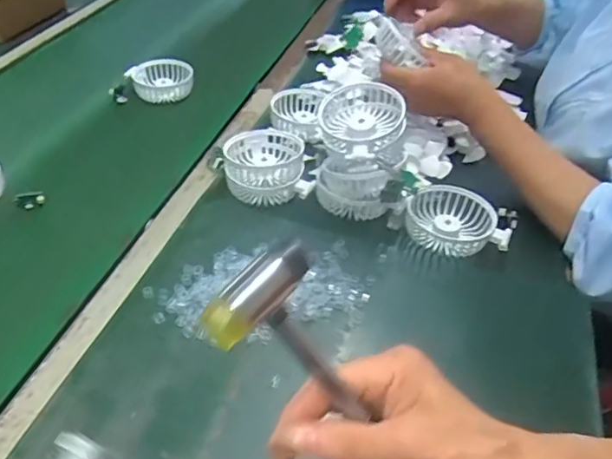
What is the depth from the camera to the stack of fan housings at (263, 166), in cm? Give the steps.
Edges: (213, 166), (305, 166)
Real size parallel to the image plane ≈ 10.6 cm
Apparent size = 305 - 213 = 92 px
Focal length ≈ 530 px
Distance = focal length * real size / apparent size = 530 * 10.6 / 92 = 61.1 cm
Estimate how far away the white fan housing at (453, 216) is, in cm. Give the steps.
Edges: (405, 212), (512, 233)
Real size parallel to the image plane ≈ 11.7 cm
Apparent size = sqrt((512 - 405)^2 + (233 - 212)^2) = 109 px
Distance = focal length * real size / apparent size = 530 * 11.7 / 109 = 56.9 cm
